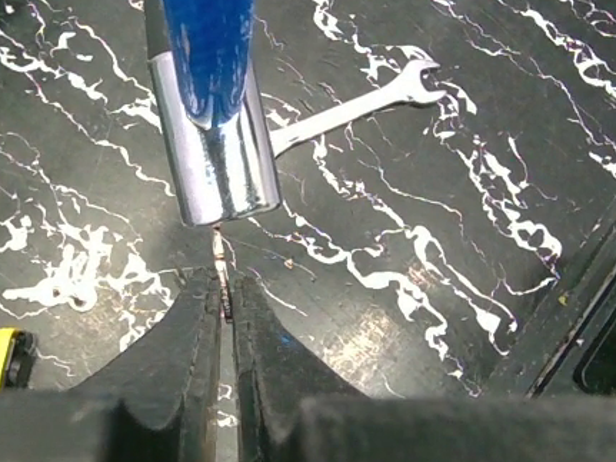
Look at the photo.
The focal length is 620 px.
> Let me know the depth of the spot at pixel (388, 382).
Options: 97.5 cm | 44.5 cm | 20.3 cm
44.5 cm
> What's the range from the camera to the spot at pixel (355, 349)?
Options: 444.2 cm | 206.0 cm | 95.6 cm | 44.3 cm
44.3 cm
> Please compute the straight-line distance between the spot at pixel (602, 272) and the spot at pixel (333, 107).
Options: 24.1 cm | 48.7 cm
24.1 cm
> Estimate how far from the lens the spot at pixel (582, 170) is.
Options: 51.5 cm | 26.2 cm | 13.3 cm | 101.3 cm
51.5 cm
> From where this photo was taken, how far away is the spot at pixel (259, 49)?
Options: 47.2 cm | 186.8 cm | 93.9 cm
47.2 cm
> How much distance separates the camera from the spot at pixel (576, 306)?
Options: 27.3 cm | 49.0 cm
49.0 cm
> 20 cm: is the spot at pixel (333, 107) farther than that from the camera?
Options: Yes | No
Yes
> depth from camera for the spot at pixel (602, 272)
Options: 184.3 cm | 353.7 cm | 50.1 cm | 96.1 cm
50.1 cm
